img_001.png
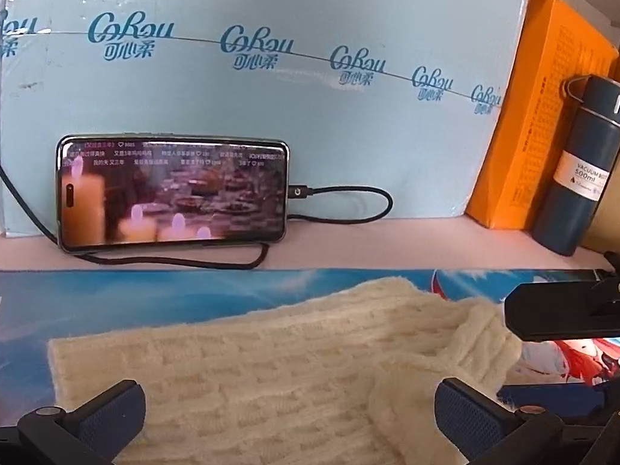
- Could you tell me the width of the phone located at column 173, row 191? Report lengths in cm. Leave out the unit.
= 7.1
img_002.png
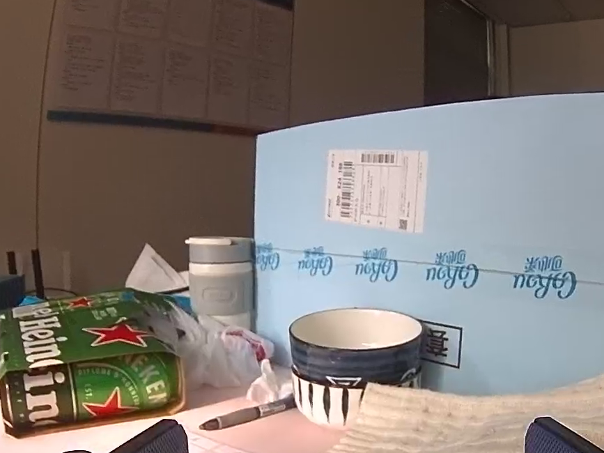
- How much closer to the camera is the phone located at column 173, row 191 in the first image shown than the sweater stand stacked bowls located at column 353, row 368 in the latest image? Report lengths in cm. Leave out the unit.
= 10.9
